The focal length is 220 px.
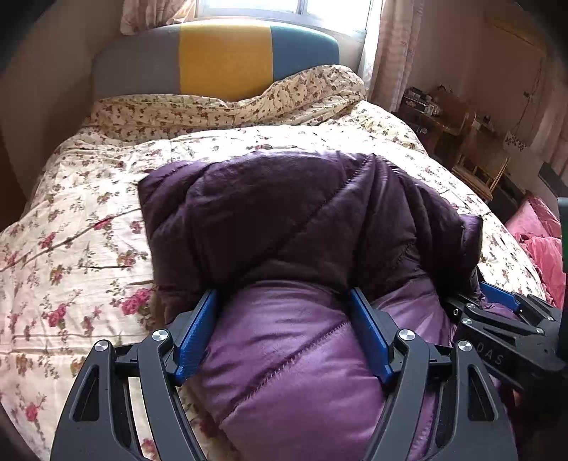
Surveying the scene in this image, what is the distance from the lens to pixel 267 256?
0.108m

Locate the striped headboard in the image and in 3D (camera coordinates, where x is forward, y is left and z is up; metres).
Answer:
[220,57], at (0.609, 0.245, 0.701)

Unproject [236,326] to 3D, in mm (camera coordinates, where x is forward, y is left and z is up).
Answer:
(89, 21, -40)

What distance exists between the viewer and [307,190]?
108 millimetres

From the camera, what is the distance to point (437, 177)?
375 millimetres

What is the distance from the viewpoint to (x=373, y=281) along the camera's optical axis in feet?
0.390

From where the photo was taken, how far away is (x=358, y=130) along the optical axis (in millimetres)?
656

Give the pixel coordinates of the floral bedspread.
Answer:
(71, 227)

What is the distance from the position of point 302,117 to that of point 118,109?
2.479ft

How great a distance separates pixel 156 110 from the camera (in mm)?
603

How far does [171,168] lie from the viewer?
11.6 cm

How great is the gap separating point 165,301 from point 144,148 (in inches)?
19.18

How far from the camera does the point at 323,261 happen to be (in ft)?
0.360

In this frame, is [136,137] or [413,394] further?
[136,137]

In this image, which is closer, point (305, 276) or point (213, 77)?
point (305, 276)

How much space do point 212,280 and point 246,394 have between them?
63mm

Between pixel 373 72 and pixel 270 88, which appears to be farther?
pixel 373 72

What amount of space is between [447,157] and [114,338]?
6.381 ft

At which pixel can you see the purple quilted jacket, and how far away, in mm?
(284, 227), 107 mm

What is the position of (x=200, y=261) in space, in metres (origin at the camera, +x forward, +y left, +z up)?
(0.108, 0.044, -0.013)
